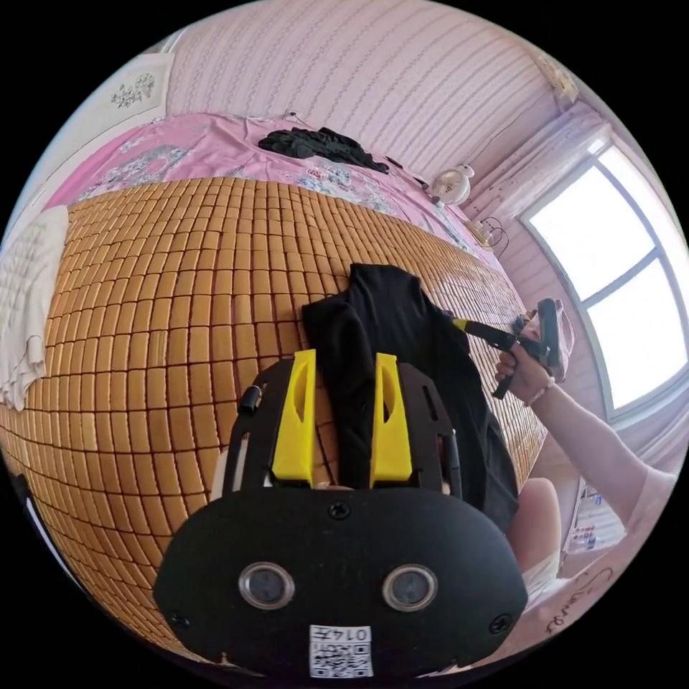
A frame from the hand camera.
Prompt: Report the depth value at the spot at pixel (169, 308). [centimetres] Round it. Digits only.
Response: 19

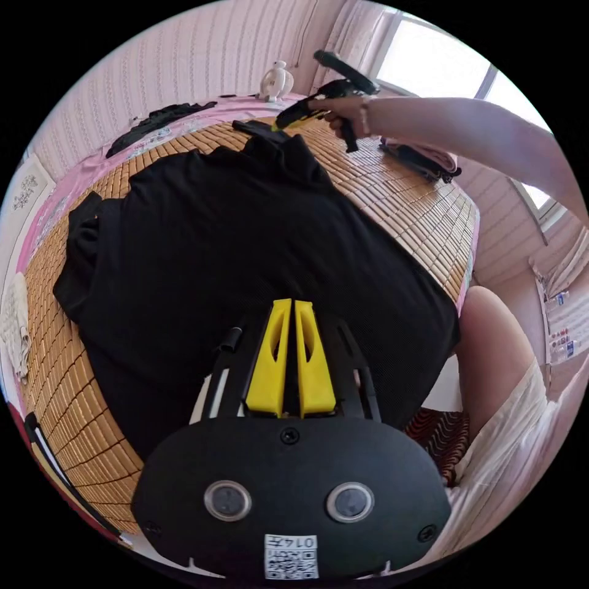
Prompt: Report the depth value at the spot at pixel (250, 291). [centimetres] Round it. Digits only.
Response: 20

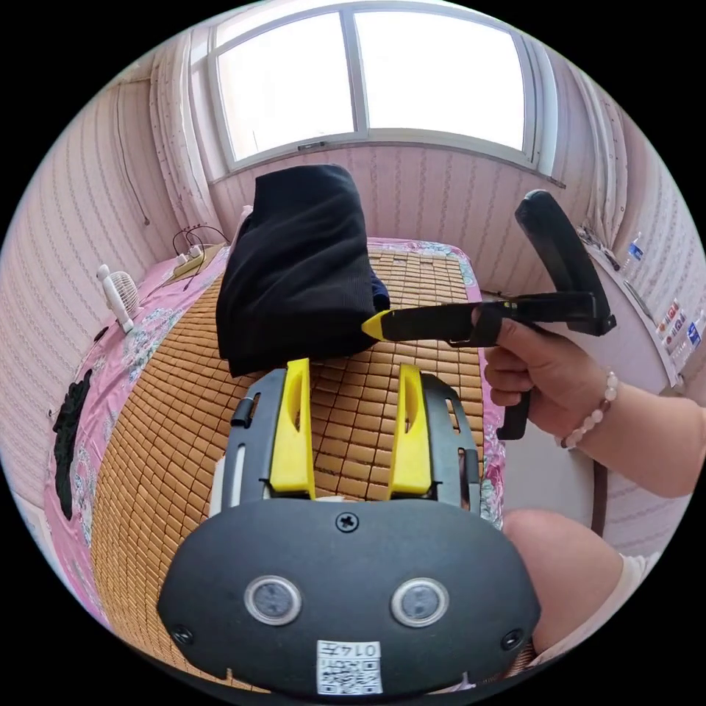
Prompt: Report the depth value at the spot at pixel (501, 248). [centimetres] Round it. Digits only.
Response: 108

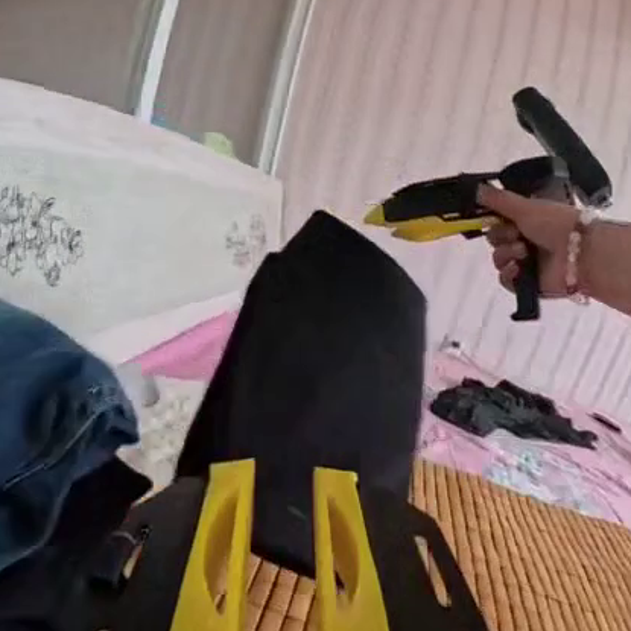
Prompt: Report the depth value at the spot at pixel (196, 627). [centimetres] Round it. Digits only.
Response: 6

